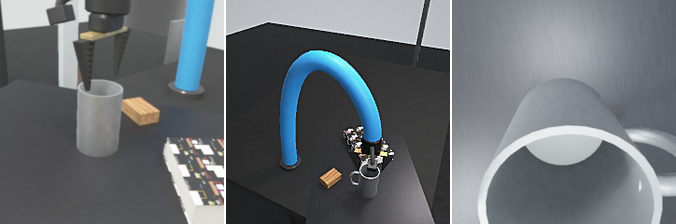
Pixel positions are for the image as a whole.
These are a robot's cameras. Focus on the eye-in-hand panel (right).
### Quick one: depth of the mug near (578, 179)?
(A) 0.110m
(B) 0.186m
B

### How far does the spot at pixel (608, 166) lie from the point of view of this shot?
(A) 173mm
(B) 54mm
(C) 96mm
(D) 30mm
A

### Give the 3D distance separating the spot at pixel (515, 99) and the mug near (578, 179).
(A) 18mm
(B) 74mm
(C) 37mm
B

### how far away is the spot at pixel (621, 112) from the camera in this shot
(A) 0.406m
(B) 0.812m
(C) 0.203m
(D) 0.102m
C

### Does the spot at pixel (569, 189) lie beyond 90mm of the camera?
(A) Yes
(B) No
A

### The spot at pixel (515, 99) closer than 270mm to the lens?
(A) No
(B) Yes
B

